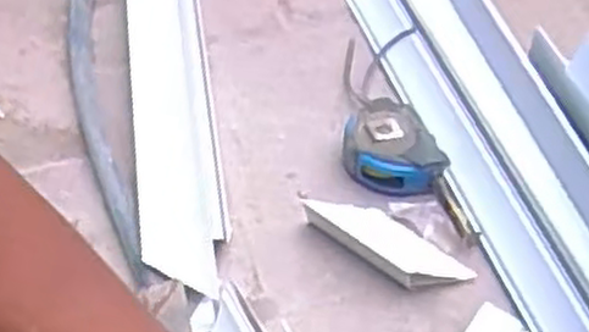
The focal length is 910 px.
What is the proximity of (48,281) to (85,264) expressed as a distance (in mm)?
21

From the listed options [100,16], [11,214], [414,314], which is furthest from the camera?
[100,16]

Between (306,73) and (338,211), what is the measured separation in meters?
0.19

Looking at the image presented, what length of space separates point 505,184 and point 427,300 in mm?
164

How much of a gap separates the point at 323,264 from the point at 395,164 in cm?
11.3

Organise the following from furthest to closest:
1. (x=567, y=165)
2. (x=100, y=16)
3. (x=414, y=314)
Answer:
1. (x=100, y=16)
2. (x=567, y=165)
3. (x=414, y=314)

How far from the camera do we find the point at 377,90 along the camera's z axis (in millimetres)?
899

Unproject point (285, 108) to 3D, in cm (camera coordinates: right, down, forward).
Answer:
(-0.8, -5.7, 89.9)

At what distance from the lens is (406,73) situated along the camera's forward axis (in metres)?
0.92

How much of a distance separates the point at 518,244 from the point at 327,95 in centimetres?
23.8

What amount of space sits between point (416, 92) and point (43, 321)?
0.61 metres

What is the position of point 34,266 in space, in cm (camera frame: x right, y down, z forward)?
(-10.0, 3.9, 35.2)

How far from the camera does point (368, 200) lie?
0.82 meters

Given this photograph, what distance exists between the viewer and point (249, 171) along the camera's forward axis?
2.815ft

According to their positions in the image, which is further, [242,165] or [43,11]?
[43,11]

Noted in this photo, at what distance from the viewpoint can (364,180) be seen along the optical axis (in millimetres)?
833

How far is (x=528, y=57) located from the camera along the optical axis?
0.89m

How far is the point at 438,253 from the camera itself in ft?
2.56

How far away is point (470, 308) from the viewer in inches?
29.49

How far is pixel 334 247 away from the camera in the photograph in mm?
793

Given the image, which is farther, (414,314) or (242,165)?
(242,165)

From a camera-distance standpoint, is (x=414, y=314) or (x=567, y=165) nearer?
(x=414, y=314)

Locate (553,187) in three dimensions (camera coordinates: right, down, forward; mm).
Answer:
(240, 20, 829)
